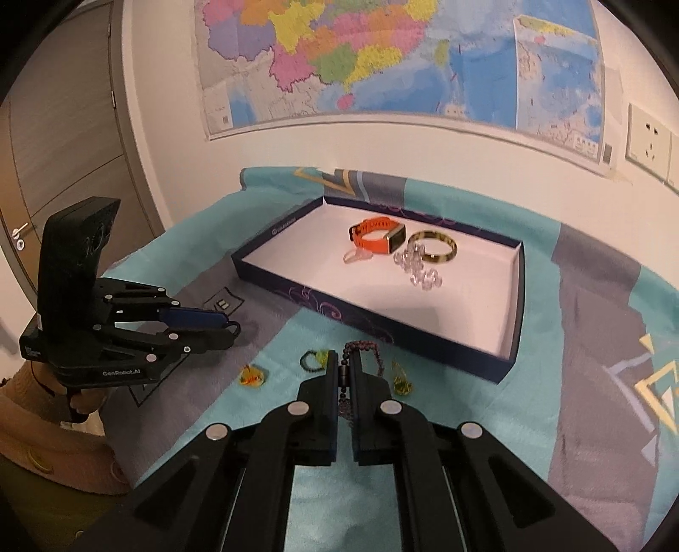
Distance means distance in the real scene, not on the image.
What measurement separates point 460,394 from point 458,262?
16.7 centimetres

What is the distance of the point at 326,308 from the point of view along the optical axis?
23.2 cm

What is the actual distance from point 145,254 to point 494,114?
2.043 ft

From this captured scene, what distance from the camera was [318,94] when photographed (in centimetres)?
37.4

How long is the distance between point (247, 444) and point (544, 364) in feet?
0.762

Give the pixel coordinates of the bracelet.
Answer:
[361, 347]

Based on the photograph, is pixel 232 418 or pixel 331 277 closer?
pixel 232 418

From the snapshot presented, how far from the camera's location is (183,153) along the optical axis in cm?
75.0

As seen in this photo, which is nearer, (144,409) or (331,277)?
(144,409)

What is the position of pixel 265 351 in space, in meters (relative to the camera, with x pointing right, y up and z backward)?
(-0.067, -0.051, -0.218)

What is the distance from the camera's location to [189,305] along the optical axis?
0.271 meters

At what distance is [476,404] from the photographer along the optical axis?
0.160 meters

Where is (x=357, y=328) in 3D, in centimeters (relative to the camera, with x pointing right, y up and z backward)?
(1.4, -3.0, -22.5)

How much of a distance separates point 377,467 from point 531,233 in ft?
1.173

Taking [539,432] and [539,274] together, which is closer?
[539,432]

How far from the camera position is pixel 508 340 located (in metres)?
0.186

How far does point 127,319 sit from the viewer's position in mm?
167

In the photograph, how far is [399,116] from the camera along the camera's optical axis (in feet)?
1.092
